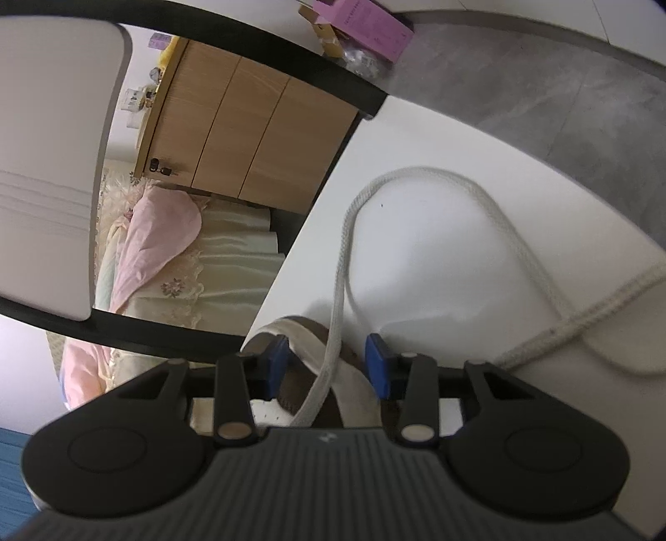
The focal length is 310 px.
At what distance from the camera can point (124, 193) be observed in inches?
37.94

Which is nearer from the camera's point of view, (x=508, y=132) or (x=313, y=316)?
(x=313, y=316)

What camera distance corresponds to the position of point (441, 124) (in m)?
0.161

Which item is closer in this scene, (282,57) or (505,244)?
(505,244)

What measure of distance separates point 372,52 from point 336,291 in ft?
2.890

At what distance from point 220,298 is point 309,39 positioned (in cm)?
107.5

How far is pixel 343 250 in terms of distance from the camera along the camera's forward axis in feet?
0.703

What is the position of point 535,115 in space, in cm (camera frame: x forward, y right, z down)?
(45.2, 40.9, -30.0)

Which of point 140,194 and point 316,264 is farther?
point 140,194

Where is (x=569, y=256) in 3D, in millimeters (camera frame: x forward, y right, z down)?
(94, 95, -4)

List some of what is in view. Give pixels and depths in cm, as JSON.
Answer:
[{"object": "bed", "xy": [167, 257], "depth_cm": 68.5}]

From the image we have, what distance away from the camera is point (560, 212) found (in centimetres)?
9.9

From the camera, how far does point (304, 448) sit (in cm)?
5.3

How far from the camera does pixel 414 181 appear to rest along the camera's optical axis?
0.174 metres

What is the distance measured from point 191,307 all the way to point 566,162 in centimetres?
78.8

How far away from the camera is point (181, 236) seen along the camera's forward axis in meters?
0.772

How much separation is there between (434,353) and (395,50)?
0.967 meters

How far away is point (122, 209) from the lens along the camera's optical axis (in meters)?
0.979
